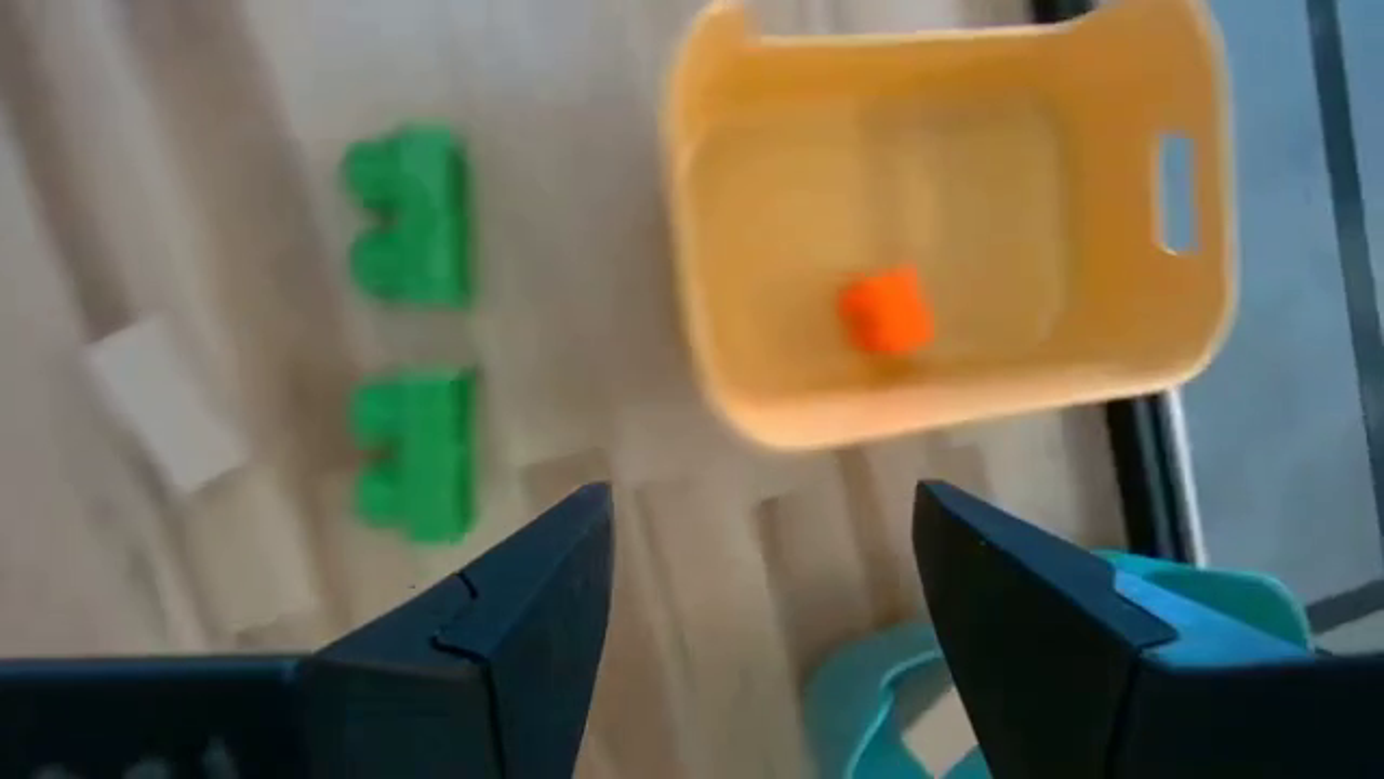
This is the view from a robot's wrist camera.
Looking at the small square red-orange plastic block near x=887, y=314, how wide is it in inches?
around 1.4 in
